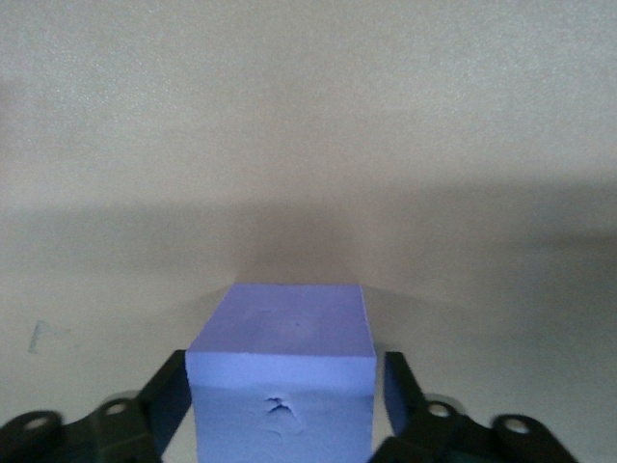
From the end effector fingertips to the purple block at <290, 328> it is 44 millimetres.
